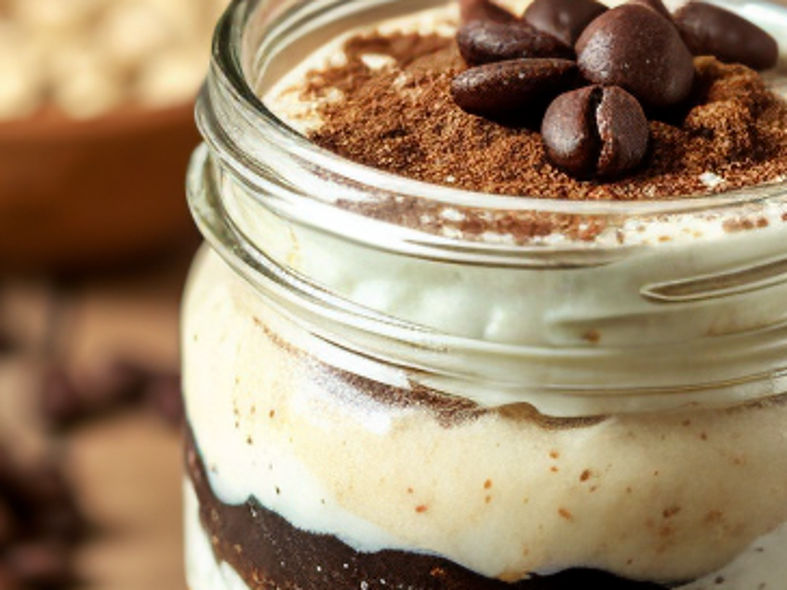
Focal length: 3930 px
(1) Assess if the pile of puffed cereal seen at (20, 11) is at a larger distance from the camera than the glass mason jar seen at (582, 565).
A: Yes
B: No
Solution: A
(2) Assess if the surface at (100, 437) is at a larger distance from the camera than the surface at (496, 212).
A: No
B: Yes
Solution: B
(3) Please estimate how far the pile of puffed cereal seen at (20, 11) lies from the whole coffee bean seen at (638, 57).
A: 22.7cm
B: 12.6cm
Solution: A
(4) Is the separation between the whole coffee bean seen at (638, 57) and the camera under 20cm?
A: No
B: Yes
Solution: A
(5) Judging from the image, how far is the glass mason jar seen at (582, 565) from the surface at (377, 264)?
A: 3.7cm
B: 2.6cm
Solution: A
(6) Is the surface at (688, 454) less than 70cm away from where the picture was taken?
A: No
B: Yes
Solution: B
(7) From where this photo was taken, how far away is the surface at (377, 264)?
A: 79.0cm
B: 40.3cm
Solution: B
